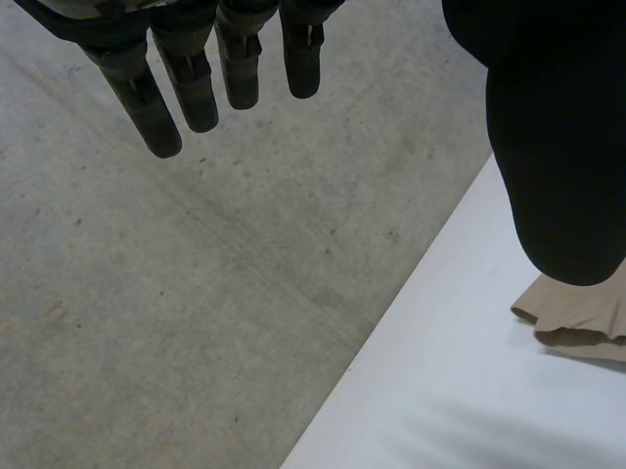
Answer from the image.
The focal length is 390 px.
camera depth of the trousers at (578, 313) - 29.8 cm
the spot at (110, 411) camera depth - 55.1 cm
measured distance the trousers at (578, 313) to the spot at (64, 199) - 67.9 cm
